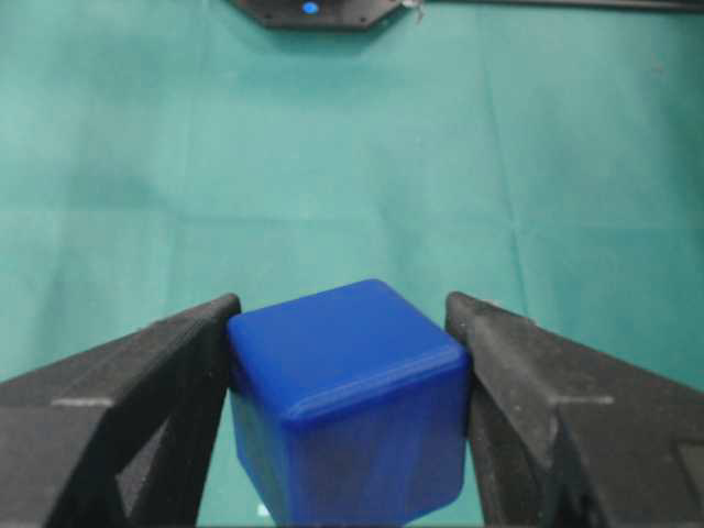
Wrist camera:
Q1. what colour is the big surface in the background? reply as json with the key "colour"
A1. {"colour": "teal green"}

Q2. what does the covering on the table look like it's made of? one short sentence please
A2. it looks like it's made of creased cloth.

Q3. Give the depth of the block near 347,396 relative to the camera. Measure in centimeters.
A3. 12.2 centimetres

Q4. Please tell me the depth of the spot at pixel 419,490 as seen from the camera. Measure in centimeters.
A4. 14.1 centimetres

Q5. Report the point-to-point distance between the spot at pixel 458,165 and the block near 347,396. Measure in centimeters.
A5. 40.4 centimetres

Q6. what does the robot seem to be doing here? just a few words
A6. gripping a blue block

